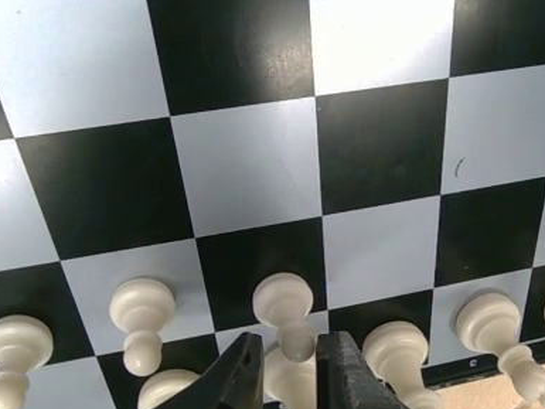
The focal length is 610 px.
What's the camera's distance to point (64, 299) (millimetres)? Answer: It's about 152 mm away.
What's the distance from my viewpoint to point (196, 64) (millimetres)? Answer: I'd say 128 mm.
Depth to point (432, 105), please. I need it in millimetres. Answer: Close to 141 mm.
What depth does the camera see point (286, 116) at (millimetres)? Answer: 137 mm from the camera.
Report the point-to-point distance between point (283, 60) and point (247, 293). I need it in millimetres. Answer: The distance is about 62 mm.
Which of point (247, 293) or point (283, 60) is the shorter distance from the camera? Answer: Point (283, 60), it seems.
